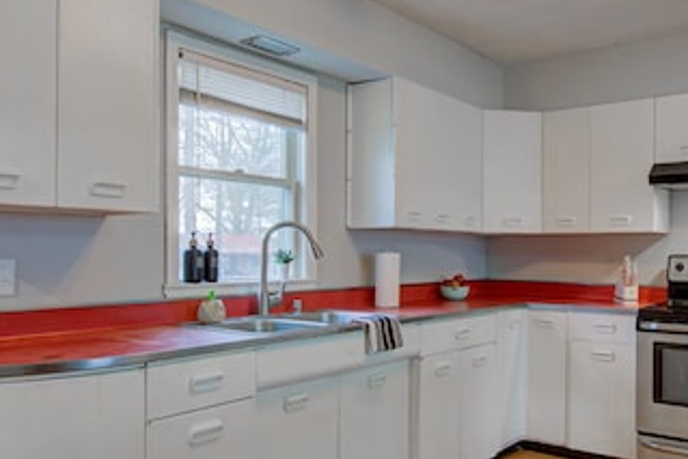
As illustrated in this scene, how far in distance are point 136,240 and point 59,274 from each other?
12.3 inches

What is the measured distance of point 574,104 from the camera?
4.02 m

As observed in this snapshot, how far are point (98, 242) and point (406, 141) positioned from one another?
1.64 m

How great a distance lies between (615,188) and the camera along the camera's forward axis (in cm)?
361

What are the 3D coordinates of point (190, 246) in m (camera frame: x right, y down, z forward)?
(-0.63, 0.08, 2.80)

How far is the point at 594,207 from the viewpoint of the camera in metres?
3.70

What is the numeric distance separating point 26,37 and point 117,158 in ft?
1.39

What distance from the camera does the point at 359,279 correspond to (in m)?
3.55

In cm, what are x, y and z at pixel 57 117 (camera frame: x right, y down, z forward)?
(-85, -34, 208)

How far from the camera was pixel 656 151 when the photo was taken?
3.45 metres

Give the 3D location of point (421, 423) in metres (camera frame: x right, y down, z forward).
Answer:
(0.39, 0.94, 2.98)

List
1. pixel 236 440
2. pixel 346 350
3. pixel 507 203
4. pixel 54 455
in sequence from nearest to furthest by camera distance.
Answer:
pixel 54 455 → pixel 236 440 → pixel 346 350 → pixel 507 203

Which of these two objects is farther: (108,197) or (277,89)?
(277,89)

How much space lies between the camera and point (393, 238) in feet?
12.3

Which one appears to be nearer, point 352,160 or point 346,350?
point 346,350

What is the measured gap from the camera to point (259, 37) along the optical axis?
2.87 m

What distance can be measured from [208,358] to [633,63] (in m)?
3.15

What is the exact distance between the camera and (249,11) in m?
2.70

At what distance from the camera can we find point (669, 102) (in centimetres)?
341

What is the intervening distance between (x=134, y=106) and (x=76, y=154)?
261 mm

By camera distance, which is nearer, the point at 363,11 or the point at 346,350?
the point at 346,350

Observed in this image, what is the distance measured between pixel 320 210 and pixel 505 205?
4.25ft

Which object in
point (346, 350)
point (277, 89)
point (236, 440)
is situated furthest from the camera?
point (277, 89)
